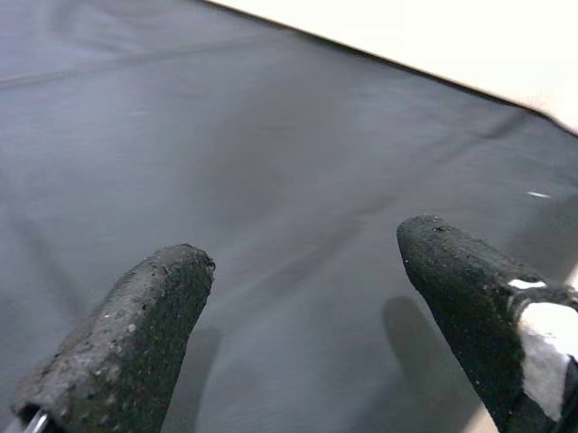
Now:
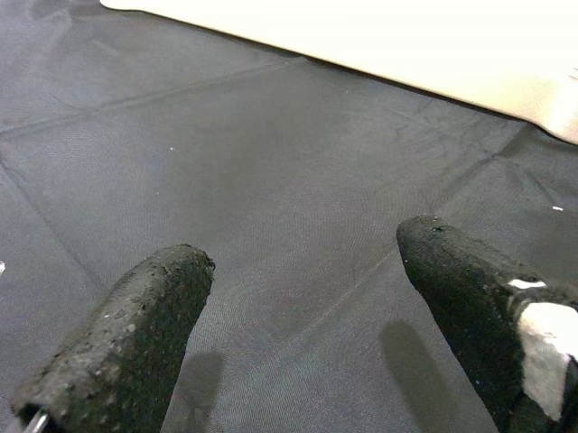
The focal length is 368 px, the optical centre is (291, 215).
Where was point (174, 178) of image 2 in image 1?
[133, 140]
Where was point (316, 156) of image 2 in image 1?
[285, 127]
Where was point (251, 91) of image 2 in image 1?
[232, 61]
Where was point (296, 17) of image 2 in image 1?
out of view
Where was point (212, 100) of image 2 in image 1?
[190, 68]
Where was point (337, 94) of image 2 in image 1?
[322, 68]
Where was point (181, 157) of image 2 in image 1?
[144, 120]
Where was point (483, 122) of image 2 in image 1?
[473, 104]
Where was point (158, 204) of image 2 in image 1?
[110, 164]
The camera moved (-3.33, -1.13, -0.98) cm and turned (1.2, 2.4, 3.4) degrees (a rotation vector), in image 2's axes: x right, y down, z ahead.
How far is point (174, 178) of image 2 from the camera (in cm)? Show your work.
In image 1: (133, 140)
Lens distortion: small
Without the rotation = (133, 140) rotated by (-1.2, -2.4, -3.4) degrees = (111, 157)
Shift in x = 111 - 174 = -63 px
Pixels from centre = 111 - 291 = -180 px
Depth = (focal length * move right - pixels from centre * move ahead) / shift = (368 * (-3.33) - (-180) * (-0.98)) / (-63) = (-1225.44 - 176.4) / (-63) = -1401.84 / (-63) = 22.3 cm
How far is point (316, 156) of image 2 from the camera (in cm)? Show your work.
In image 1: (285, 127)
Lens distortion: small
Without the rotation = (285, 127) rotated by (-1.2, -2.4, -3.4) degrees = (265, 136)
Shift in x = 265 - 316 = -51 px
Pixels from centre = 265 - 291 = -26 px
Depth = (focal length * move right - pixels from centre * move ahead) / shift = (368 * (-3.33) - (-26) * (-0.98)) / (-51) = (-1225.44 - 25.48) / (-51) = -1250.92 / (-51) = 24.5 cm
